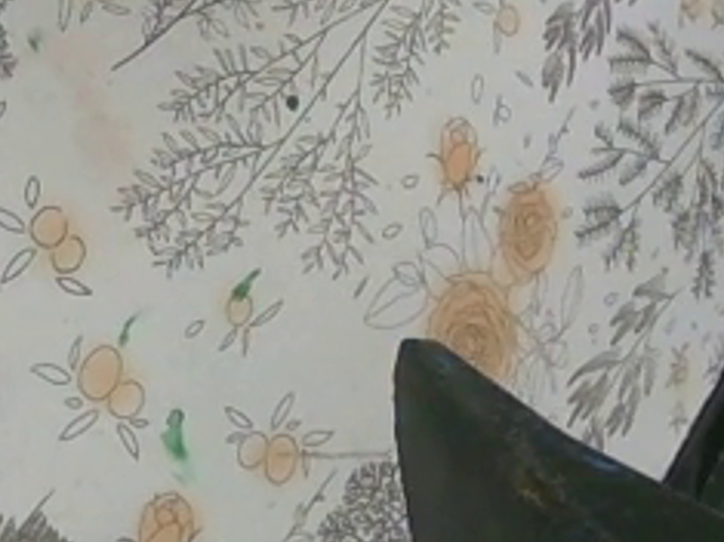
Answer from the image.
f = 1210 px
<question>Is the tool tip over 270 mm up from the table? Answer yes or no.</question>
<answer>no</answer>
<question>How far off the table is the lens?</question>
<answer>240 mm</answer>
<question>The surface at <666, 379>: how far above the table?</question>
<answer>0 mm</answer>
